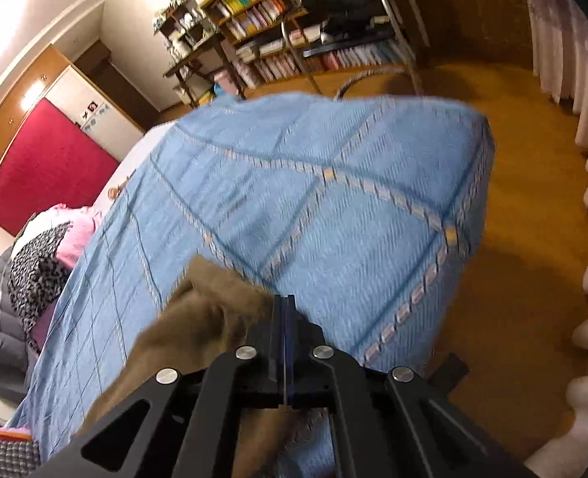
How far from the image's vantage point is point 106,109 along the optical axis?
2658 mm

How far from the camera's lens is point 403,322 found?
14.9cm

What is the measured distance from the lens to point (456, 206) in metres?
0.160

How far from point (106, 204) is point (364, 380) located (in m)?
2.242

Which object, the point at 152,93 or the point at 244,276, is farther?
the point at 152,93

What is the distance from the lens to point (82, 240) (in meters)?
1.055

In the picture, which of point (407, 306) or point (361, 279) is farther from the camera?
point (361, 279)

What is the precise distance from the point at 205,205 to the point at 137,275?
0.651 feet

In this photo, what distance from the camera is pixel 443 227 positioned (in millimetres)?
158

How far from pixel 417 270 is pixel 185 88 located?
11.861 feet

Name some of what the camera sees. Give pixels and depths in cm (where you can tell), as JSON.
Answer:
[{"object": "bedspread", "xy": [326, 216], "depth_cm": 22.4}, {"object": "pants", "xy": [211, 311]}, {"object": "chair", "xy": [346, 4]}]

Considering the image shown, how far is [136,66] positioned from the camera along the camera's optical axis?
10.866 ft

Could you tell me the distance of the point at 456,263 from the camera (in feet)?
0.499

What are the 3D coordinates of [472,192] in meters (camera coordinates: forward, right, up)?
(0.161, 0.142, 0.037)

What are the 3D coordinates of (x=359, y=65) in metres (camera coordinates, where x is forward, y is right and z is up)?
(1.543, 0.513, 1.307)

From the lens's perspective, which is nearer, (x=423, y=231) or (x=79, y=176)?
(x=423, y=231)

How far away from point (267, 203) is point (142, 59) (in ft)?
16.014

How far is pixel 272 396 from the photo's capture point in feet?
0.215
